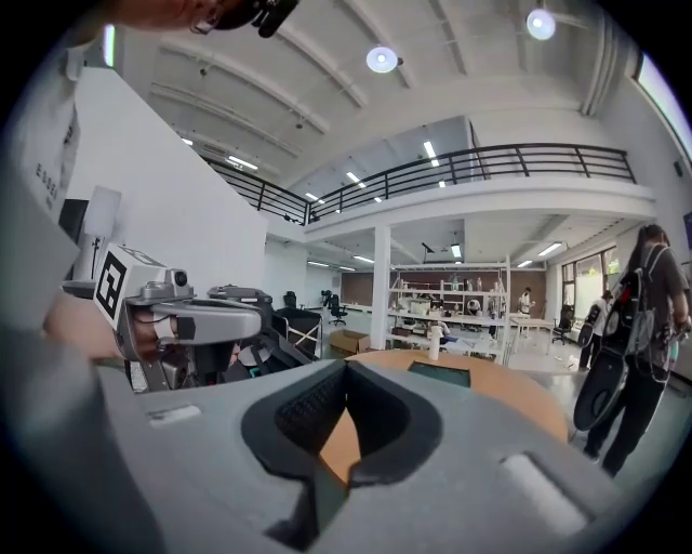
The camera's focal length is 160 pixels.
What's the distance to the spot at pixel (462, 318) from the camera position?
7.2 feet from the camera.
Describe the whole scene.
This is a wide fisheye view of a large, bright indoor workspace with white walls, a high ceiling and a railed upper level. A gripper fills the foreground in front of a round table, with shelves of items further back. Several people are around the room, including one standing on the right with gear on their back.
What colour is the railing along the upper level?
Black.
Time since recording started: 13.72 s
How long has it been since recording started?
It has been 13.72 s since recording started.
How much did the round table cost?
The photo doesn't show what the table cost, so I can't tell.
